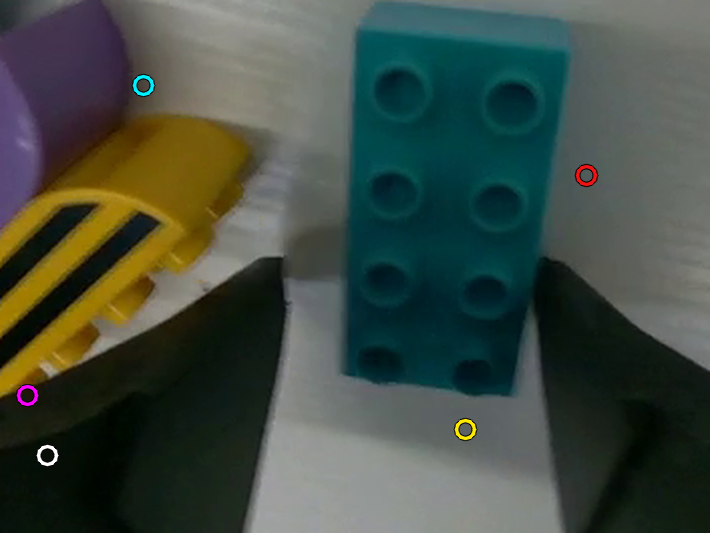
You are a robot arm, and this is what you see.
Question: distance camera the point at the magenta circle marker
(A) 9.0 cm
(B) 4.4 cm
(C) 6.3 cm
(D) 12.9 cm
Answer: (A) 9.0 cm

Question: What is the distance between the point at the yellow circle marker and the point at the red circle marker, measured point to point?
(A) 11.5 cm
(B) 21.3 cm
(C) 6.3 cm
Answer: (C) 6.3 cm

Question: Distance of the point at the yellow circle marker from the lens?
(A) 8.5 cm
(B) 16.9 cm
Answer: (B) 16.9 cm

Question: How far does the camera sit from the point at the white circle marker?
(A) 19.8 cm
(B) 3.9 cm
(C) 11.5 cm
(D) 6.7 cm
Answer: (D) 6.7 cm

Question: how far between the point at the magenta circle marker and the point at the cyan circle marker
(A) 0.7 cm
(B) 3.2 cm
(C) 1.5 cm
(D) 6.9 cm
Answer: (D) 6.9 cm

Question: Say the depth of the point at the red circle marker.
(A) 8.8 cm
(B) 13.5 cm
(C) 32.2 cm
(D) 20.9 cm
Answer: (B) 13.5 cm

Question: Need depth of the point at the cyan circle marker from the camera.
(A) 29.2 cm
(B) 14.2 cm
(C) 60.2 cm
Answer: (B) 14.2 cm

